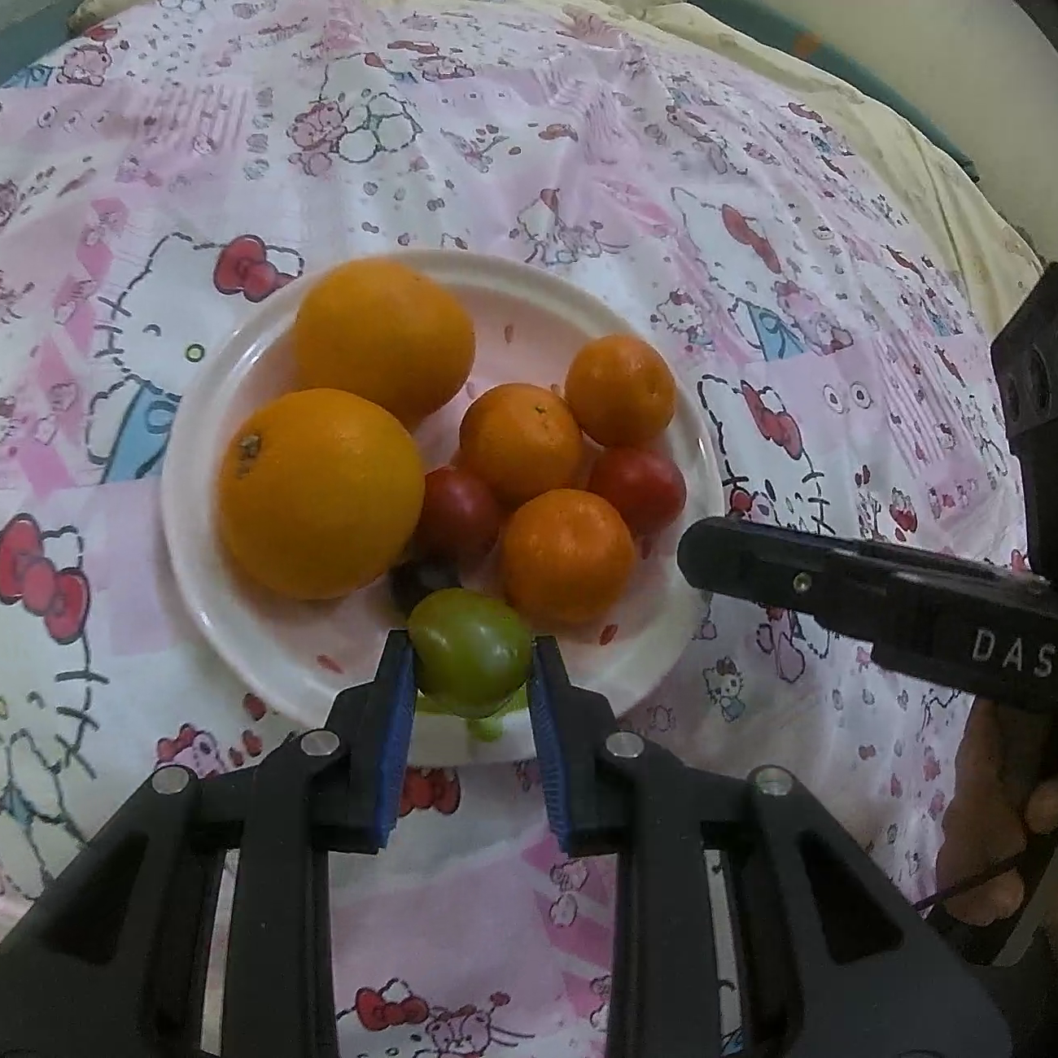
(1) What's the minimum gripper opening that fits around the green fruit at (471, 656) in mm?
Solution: 27 millimetres
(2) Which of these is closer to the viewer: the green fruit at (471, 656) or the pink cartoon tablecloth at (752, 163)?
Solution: the green fruit
